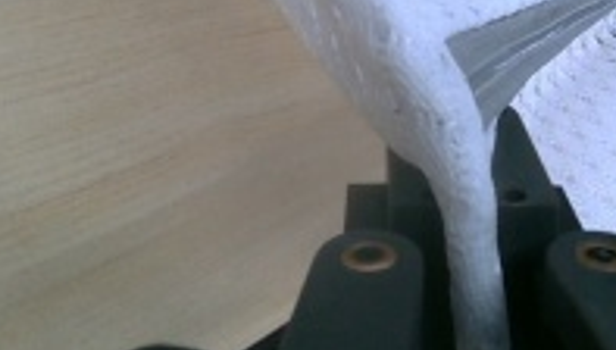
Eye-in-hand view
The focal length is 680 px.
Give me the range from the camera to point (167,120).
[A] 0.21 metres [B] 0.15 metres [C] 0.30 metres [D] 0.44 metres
[B] 0.15 metres
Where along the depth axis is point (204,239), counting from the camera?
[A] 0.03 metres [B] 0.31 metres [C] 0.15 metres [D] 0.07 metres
[C] 0.15 metres
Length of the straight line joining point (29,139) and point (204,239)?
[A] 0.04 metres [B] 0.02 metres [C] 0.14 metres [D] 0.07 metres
[A] 0.04 metres
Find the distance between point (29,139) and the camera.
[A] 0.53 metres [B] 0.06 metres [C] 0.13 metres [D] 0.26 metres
[C] 0.13 metres
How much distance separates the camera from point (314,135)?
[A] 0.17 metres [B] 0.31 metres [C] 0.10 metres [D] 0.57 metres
[A] 0.17 metres
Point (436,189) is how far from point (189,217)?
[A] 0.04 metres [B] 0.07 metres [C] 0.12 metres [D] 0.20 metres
[B] 0.07 metres
